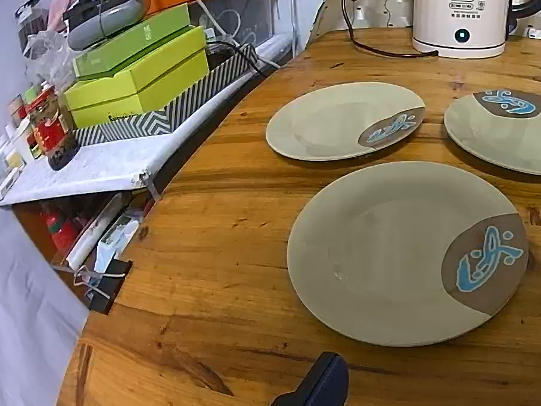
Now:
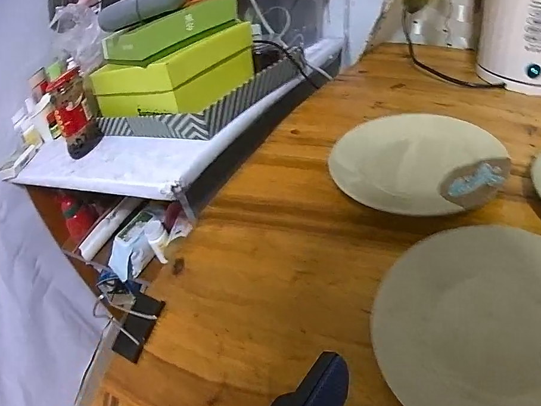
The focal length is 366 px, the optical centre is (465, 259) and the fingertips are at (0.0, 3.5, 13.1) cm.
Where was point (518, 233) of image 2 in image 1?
[425, 165]
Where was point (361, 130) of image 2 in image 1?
[296, 102]
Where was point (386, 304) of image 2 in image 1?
[300, 234]
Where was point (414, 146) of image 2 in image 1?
[341, 109]
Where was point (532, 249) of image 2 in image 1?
[436, 176]
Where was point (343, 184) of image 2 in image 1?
[278, 146]
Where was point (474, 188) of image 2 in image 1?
[389, 134]
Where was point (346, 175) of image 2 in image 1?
[280, 139]
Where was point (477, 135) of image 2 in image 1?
[398, 92]
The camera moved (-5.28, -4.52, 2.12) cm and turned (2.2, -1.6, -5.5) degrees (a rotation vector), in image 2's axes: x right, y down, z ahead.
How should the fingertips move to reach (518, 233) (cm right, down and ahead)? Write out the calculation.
In image 1: (425, 165)
Lens distortion: small
Without the rotation = (425, 165) rotated by (-2.2, 1.6, 5.5) degrees = (444, 177)
Shift in x = 444 - 518 = -74 px
Pixels from centre = 444 - 465 = -21 px
Depth = (focal length * move right - pixels from centre * move ahead) / shift = (366 * (-5.28) - (-21) * 2.12) / (-74) = (-1932.48 - (-44.52)) / (-74) = -1887.96 / (-74) = 25.5 cm
Right of the camera = (x - centre x) * depth / focal length = (518 - 465) * 25.5 / 366 = 3.7 cm
Down from the camera = (y - centre y) * depth / focal length = (233 - 259) * 25.5 / 366 = -1.8 cm
Offset = (right, down, depth) - fingertips = (3.7, -1.8, 25.5) - (0.0, 3.5, 13.1) = (3.7, -5.3, 12.4) cm
Between the fingers? no
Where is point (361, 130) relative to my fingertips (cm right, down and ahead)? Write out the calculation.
In image 1: (296, 102)
Lens distortion: too large to triangulate
Estimated depth: about 31.0 cm
Right of the camera: about -9.5 cm
Down from the camera: about -11.8 cm
Offset = (right, down, depth) - fingertips = (-9.5, -11.8, 31.0) - (0.0, 3.5, 13.1) = (-9.5, -15.3, 17.9) cm
Between the fingers? no
